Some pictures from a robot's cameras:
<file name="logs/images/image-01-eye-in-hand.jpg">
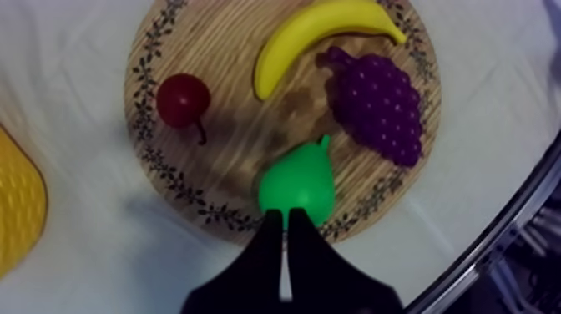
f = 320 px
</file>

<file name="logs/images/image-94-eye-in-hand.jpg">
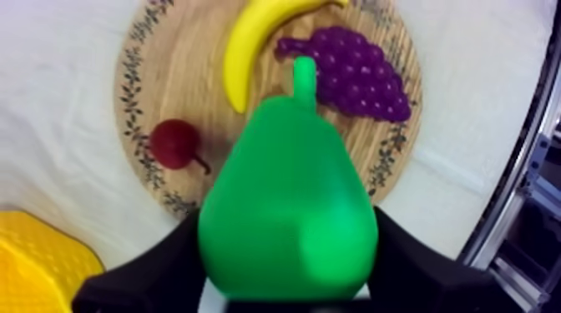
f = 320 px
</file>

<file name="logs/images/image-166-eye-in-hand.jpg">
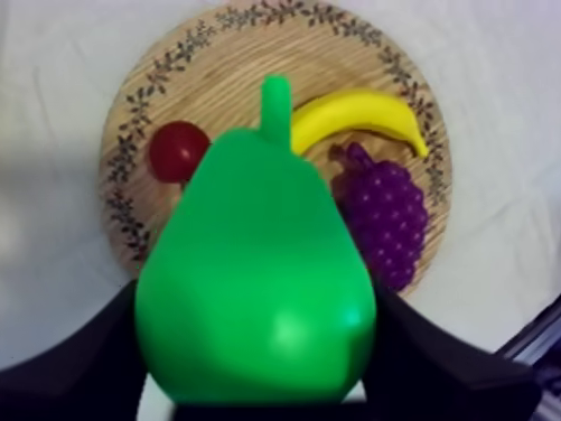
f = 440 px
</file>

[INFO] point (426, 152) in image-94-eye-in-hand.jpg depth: 335 mm
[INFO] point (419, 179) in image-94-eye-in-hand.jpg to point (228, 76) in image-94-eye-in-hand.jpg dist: 234 mm
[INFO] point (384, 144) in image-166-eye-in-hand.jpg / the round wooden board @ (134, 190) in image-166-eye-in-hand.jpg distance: 236 mm
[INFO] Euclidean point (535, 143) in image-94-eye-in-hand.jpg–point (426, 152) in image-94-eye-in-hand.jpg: 166 mm
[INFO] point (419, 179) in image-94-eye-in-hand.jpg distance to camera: 341 mm
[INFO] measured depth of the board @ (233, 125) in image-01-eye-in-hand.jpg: 329 mm
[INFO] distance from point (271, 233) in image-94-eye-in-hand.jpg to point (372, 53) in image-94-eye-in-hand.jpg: 229 mm
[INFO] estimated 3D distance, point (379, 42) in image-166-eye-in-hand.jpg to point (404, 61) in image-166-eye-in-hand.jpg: 32 mm
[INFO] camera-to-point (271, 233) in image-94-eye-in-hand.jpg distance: 94 mm
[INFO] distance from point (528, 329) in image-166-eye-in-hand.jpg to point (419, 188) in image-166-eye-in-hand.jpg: 269 mm
